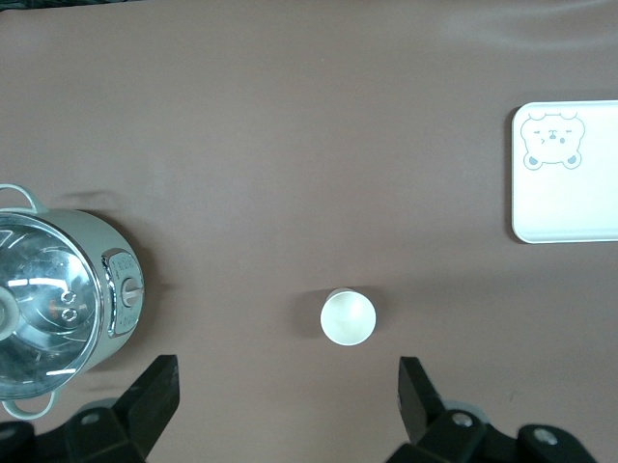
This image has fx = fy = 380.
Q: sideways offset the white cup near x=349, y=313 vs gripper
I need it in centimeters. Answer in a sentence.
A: The left/right displacement of the white cup near x=349, y=313 relative to the tool tip is 6.1cm right.
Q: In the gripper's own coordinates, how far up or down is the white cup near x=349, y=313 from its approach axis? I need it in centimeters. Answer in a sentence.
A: The up/down move of the end effector in its own frame that lines it up with the white cup near x=349, y=313 is 7.8cm down.
